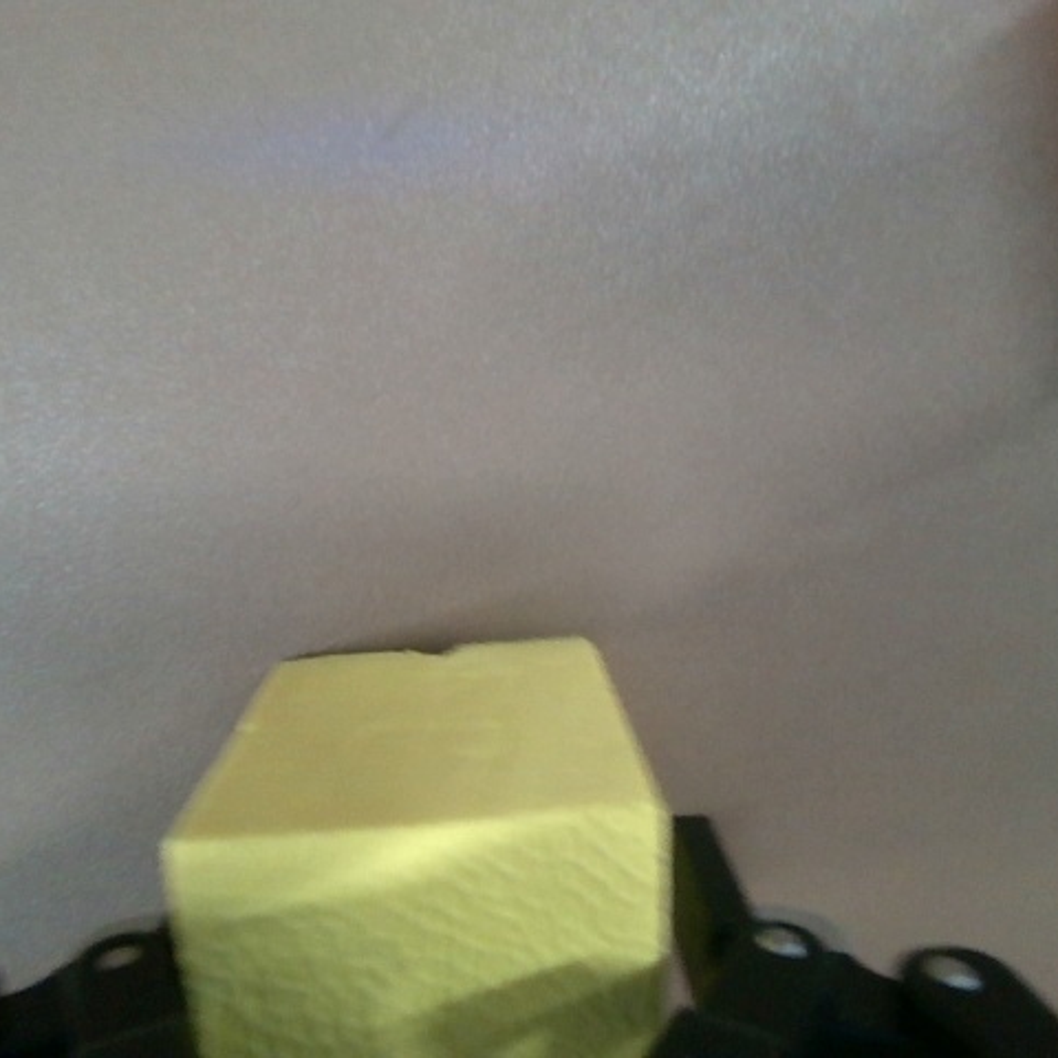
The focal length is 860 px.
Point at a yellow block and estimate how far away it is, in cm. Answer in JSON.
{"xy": [417, 860], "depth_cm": 9.5}
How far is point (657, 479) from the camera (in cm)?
15.8
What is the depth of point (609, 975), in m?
0.10
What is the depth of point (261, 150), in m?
0.14
